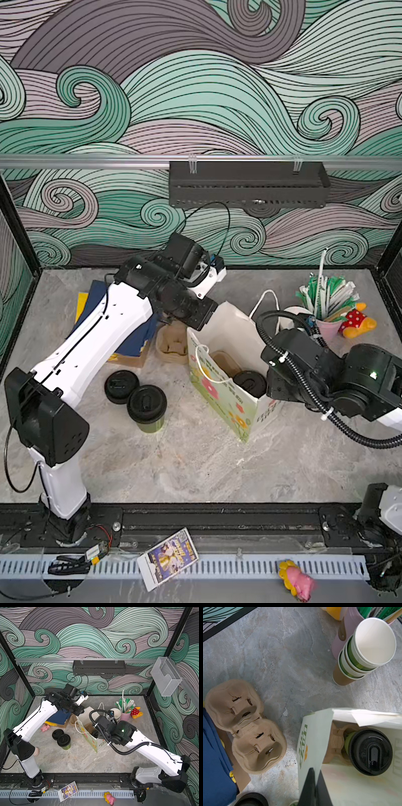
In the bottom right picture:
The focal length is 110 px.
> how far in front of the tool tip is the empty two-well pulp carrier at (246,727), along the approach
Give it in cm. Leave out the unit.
15.3
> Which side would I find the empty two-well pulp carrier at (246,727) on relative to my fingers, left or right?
left
